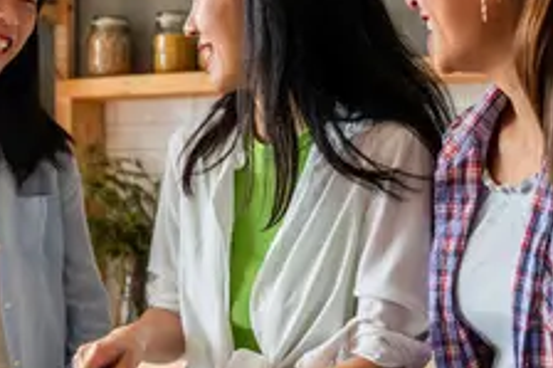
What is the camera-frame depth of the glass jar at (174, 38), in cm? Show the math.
Edge pixels: (174, 10), (174, 72)
Actual size across the line of sight ≈ 17.2 cm
Apparent size = 72 - 10 = 62 px
Focal length ≈ 1510 px
Depth = focal length * actual size / apparent size = 1510 * 17.2 / 62 = 418.9 cm
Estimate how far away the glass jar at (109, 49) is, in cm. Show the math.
Edge pixels: (108, 16), (108, 76)
Actual size across the line of sight ≈ 17.3 cm
Apparent size = 76 - 16 = 60 px
Depth = focal length * actual size / apparent size = 1510 * 17.3 / 60 = 435.4 cm
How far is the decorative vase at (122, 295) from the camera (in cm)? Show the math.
Edge pixels: (123, 256), (123, 324)
Actual size across the line of sight ≈ 18.5 cm
Apparent size = 324 - 256 = 68 px
Depth = focal length * actual size / apparent size = 1510 * 18.5 / 68 = 410.8 cm
